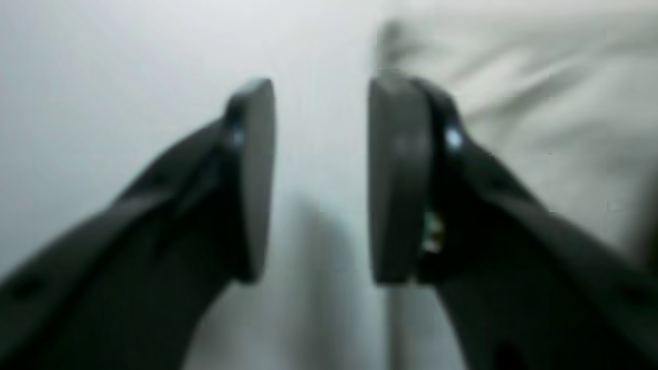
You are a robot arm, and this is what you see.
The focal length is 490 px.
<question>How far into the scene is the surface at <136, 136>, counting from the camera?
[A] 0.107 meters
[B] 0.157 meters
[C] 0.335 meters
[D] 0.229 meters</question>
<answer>[B]</answer>
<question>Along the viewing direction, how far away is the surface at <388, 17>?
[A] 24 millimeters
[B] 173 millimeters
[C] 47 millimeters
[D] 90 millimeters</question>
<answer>[B]</answer>
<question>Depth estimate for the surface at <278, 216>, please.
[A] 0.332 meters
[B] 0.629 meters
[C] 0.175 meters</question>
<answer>[C]</answer>
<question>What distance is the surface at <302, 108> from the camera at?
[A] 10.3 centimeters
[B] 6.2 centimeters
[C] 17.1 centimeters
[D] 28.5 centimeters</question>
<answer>[C]</answer>
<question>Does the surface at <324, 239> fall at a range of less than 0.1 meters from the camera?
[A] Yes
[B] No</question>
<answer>[B]</answer>
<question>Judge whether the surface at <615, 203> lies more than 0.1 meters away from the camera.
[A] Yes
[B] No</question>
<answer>[A]</answer>
